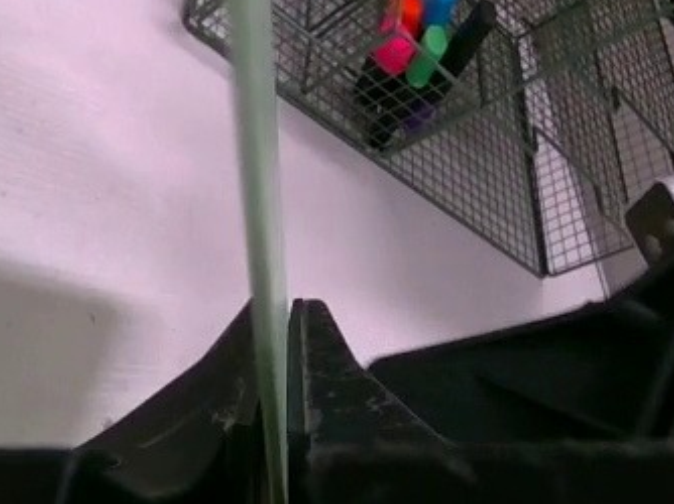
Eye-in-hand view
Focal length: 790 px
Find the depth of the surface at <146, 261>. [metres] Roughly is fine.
0.37

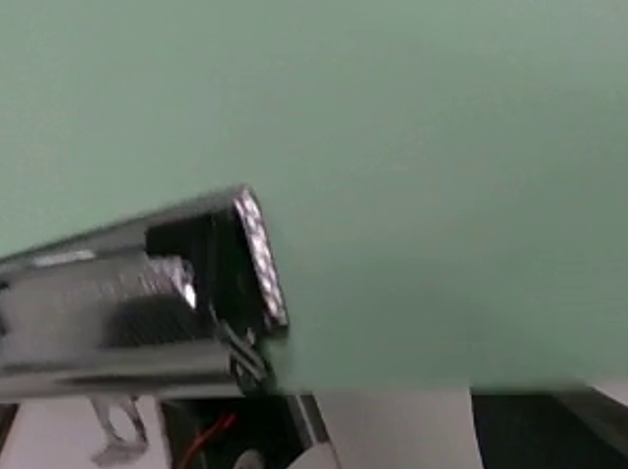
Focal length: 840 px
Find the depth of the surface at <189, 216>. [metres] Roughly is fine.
0.14

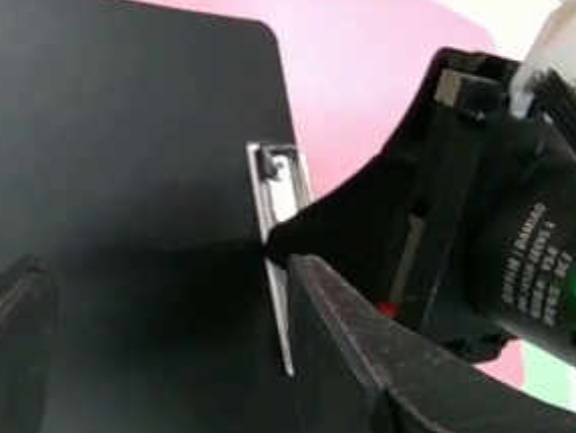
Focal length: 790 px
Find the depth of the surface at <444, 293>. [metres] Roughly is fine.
0.24

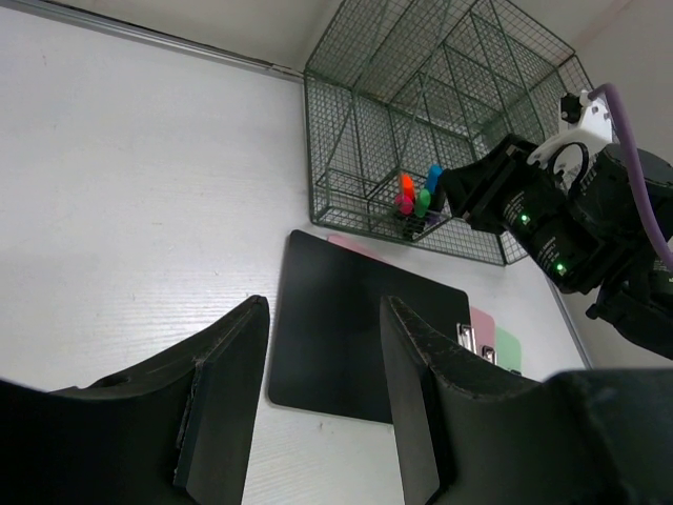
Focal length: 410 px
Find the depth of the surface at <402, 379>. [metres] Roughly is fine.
0.10

